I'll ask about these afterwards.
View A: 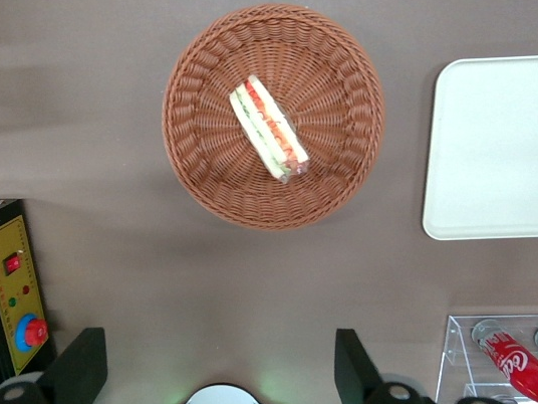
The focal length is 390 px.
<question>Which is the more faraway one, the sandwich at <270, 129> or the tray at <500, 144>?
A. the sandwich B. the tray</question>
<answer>B</answer>
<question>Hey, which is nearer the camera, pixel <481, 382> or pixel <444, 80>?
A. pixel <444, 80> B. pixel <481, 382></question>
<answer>A</answer>
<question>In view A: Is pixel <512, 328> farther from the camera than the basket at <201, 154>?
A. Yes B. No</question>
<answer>A</answer>
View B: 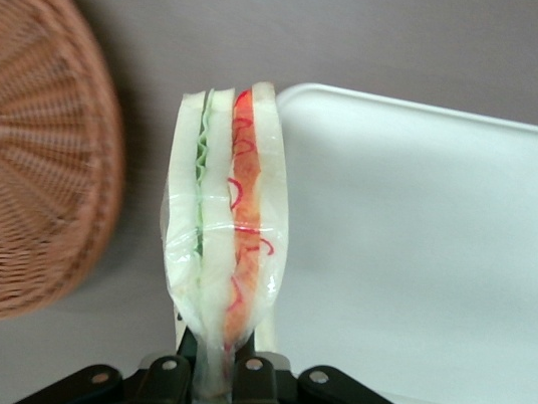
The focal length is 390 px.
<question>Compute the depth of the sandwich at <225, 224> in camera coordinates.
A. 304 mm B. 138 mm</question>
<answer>B</answer>
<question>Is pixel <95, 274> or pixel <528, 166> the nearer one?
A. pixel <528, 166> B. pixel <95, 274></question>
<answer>A</answer>
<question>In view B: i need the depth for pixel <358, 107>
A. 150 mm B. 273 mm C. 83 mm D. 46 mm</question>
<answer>B</answer>
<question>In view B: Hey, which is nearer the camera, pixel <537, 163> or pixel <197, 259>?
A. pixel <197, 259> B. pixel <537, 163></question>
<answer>A</answer>
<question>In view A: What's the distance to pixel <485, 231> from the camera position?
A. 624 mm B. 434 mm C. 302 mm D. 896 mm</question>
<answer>A</answer>
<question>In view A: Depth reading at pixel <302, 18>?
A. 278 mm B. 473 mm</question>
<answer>B</answer>
